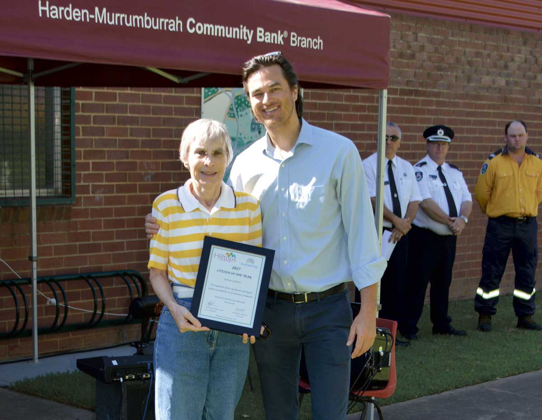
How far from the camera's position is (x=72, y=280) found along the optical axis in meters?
6.79

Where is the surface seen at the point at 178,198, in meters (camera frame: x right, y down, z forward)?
(-0.36, -0.04, 3.07)

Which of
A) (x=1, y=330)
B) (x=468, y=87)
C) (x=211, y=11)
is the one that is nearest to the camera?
(x=211, y=11)

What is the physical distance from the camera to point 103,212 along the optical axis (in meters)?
6.98

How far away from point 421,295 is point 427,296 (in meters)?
2.10

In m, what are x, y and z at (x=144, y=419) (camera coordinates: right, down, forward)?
(-0.61, 1.01, 3.78)

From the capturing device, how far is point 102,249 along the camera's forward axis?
6992mm

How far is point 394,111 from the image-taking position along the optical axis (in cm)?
916

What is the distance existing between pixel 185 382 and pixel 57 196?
4155mm

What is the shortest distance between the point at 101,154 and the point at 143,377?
3.23 m

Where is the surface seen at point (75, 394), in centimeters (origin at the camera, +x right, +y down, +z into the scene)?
(-137, 130, 548)

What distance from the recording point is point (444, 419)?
17.3ft

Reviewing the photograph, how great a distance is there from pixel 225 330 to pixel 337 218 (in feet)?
2.10

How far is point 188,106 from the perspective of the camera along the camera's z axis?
743 centimetres

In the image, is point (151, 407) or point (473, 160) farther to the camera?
point (473, 160)

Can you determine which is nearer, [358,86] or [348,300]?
[348,300]

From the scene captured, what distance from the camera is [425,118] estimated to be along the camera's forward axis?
31.0ft

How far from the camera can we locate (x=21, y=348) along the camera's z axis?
6.52 m

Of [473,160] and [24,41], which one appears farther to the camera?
[473,160]

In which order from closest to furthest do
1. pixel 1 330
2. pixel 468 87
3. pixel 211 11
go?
pixel 211 11
pixel 1 330
pixel 468 87

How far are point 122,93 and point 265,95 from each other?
4.15 metres

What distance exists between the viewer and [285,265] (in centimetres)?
315

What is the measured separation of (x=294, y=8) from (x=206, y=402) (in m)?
2.20
